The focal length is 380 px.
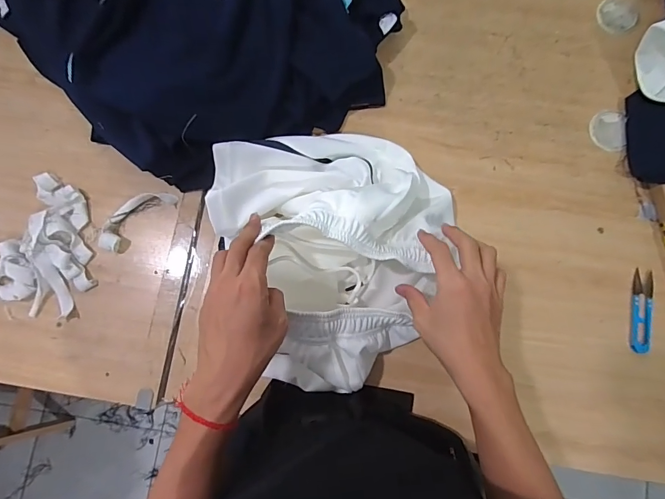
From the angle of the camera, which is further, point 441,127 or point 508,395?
point 441,127

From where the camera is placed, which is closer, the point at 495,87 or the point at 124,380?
the point at 124,380

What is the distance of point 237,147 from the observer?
536mm

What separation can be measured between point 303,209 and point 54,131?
440mm

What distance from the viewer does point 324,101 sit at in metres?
0.553

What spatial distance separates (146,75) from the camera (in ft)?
1.681

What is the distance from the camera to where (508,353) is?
0.556 m

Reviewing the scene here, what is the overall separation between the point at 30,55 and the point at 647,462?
109.5 cm

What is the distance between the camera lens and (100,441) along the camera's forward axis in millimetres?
1309

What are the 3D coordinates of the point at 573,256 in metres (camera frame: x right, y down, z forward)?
(0.355, 0.011, 0.565)

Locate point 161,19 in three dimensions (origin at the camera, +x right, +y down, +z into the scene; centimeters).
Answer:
(-21.8, -29.3, 48.9)

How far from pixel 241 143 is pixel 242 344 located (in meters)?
0.307

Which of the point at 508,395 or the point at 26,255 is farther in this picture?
the point at 26,255

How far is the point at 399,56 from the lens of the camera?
61.4 cm

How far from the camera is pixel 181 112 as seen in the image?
1.680ft

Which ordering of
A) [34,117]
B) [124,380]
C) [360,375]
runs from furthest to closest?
[34,117]
[124,380]
[360,375]

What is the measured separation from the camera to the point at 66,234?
564 mm

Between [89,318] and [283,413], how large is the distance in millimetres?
320

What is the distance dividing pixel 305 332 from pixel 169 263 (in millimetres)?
250

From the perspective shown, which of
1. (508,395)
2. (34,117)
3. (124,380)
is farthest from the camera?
(34,117)

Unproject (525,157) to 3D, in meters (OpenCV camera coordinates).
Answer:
(0.299, -0.142, 0.594)

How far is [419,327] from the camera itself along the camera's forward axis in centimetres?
41.9

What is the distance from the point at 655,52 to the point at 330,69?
0.472m
